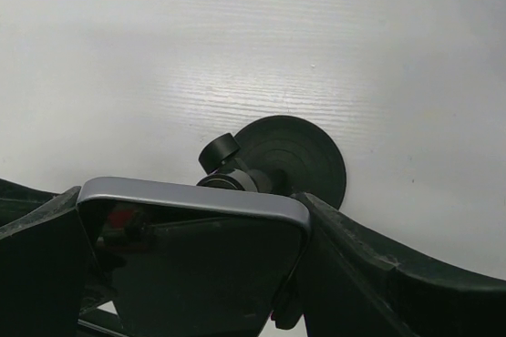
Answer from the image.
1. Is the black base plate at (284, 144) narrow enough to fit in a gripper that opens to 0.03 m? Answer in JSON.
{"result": false}
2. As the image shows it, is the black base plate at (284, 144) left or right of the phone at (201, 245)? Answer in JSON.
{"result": "right"}
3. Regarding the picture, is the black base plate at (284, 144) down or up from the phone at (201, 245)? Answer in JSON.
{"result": "up"}
